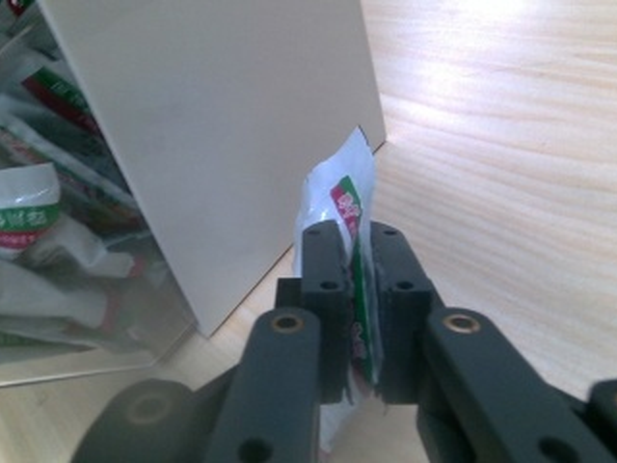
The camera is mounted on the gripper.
How far from the camera would you say the surface at (205, 29) is? That's 11.6 centimetres.
Quick one: depth of the surface at (288, 257)? Maybe 18.6 centimetres.
Depth estimate for the surface at (315, 136), please. Around 16.8 centimetres.
How much distance separates the camera from the surface at (191, 344)? Roughly 17.5 centimetres from the viewpoint.
Give an estimate of the distance between the surface at (288, 257) and the surface at (315, 136). Around 5.4 centimetres.
